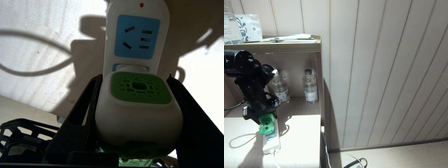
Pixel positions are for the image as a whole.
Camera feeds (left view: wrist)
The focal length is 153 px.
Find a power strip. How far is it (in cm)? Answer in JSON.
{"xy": [135, 35], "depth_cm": 11.3}
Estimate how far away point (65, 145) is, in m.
0.07
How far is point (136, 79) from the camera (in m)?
0.09
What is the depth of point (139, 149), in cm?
7.3
